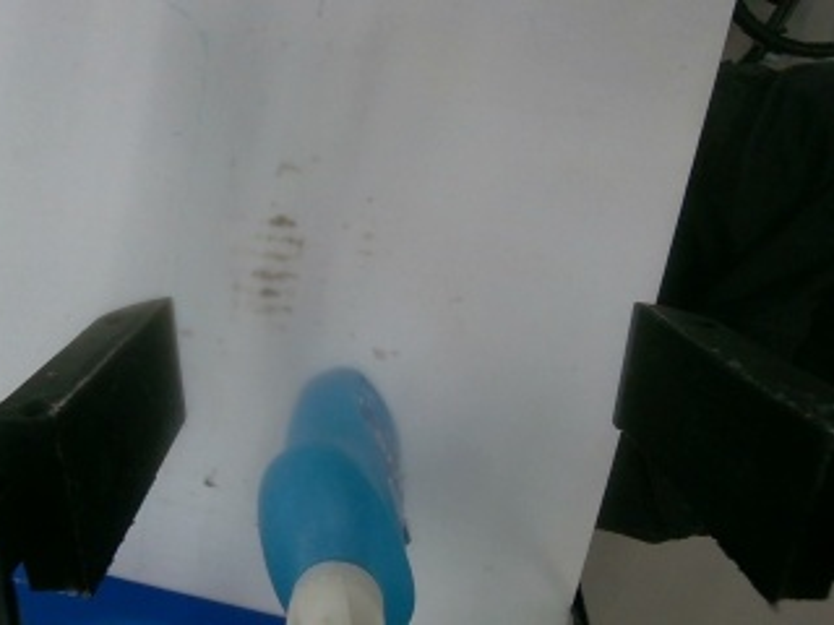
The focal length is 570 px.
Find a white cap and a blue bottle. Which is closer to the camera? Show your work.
White cap: pixel (337, 595), depth ~ 18.4 cm
Blue bottle: pixel (329, 488), depth ~ 21.4 cm
Compare the depths: 18.4 < 21.4
Answer: white cap
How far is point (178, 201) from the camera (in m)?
0.36
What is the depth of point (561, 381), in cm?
36.0
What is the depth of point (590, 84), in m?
0.34
